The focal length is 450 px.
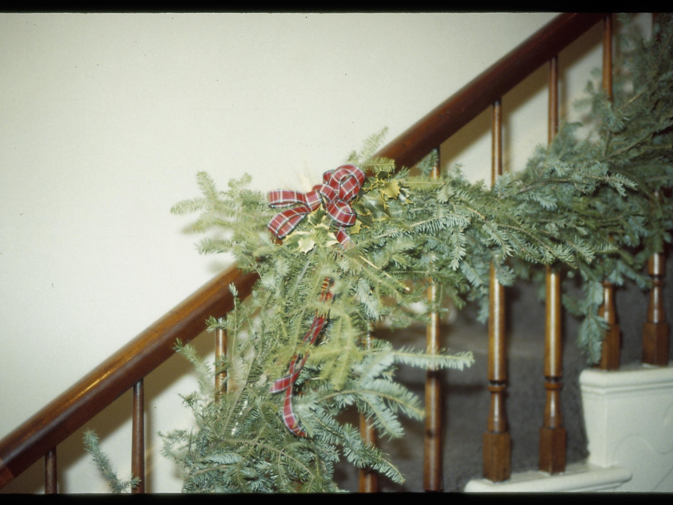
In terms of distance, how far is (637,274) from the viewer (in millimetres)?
1331

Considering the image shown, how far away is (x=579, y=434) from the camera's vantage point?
1255 mm

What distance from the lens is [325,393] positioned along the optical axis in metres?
0.82

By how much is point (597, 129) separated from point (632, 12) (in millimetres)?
467

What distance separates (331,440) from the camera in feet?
2.76

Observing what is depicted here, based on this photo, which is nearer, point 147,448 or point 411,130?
point 411,130

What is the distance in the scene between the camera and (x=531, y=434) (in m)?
1.27

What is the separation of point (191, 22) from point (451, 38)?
0.89 meters

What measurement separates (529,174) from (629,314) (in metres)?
0.70

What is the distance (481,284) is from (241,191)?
0.58m

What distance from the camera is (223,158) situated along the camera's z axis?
1.38m

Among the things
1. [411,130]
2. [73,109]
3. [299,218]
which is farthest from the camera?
[73,109]

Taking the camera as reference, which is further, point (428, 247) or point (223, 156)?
point (223, 156)

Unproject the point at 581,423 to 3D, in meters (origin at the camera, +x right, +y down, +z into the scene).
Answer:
(0.68, 0.47, 1.26)

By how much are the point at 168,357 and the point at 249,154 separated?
72 centimetres

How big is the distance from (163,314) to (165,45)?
2.58ft

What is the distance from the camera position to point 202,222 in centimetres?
85

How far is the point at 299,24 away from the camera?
1430 mm

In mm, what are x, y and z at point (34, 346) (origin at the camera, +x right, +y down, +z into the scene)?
(-845, 263, 1265)

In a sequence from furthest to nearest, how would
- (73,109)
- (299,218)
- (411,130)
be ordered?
(73,109), (411,130), (299,218)

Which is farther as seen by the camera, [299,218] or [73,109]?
[73,109]

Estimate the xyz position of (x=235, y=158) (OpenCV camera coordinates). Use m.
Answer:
(-0.31, -0.29, 1.40)

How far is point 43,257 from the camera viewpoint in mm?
1257
